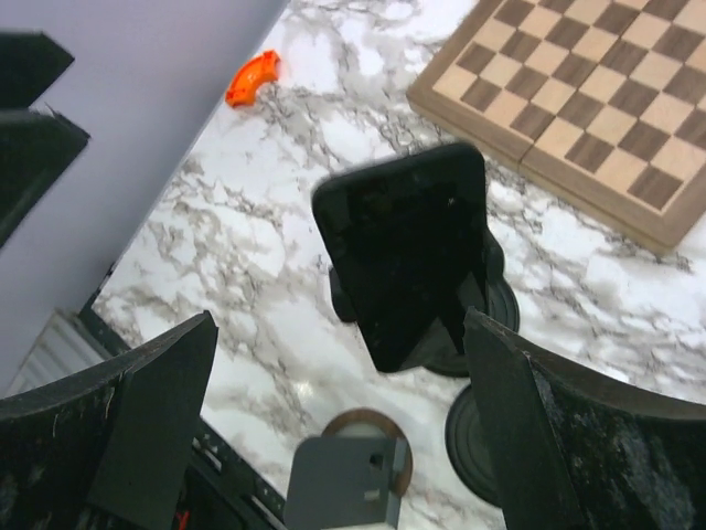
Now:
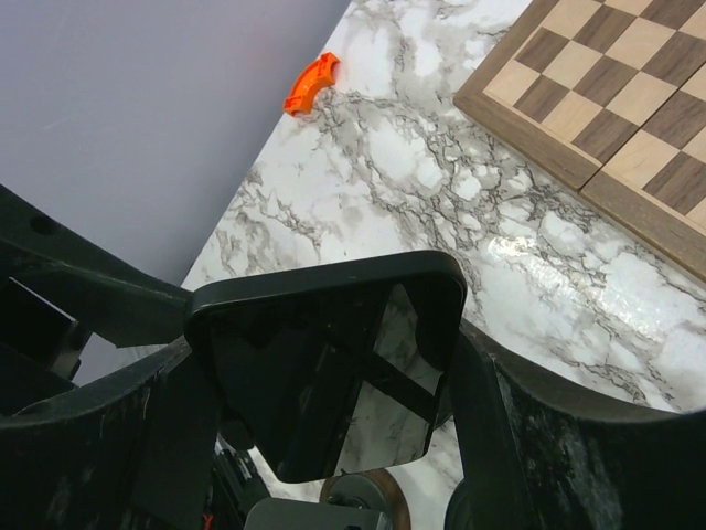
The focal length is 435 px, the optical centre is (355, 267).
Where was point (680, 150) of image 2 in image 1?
[584, 131]
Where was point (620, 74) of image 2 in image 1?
[537, 78]
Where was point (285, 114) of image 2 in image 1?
[223, 106]
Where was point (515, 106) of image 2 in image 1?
[461, 99]
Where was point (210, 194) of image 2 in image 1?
[137, 186]
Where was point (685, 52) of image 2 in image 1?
[578, 65]
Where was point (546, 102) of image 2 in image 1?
[485, 96]
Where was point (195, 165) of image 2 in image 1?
[125, 153]
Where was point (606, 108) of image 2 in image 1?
[530, 102]
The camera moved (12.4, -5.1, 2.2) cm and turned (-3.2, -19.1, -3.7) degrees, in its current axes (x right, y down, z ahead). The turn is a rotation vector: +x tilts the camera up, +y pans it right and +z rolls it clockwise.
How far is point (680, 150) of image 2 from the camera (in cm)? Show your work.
Same point in image 1: (584, 131)
Lens distortion: small
Corrected for the turn = (584, 131) rotated by (3.2, 19.1, 3.7) degrees = (842, 83)
Parallax in x = 842 - 680 = 162 px
Pixels from centre = 842 - 355 = 487 px
Depth = (focal length * move right - pixels from centre * move ahead) / parallax = (435 * 12.4 - 487 * 2.2) / 162 = (5394 - 1071.4) / 162 = 4322.6 / 162 = 26.7 cm
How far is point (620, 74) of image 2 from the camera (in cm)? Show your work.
Same point in image 1: (537, 78)
Lens distortion: small
Corrected for the turn = (537, 78) rotated by (3.2, 19.1, 3.7) degrees = (772, 18)
Parallax in x = 772 - 620 = 152 px
Pixels from centre = 772 - 355 = 417 px
Depth = (focal length * move right - pixels from centre * move ahead) / parallax = (435 * 12.4 - 417 * 2.2) / 152 = (5394 - 917.4) / 152 = 4476.6 / 152 = 29.5 cm
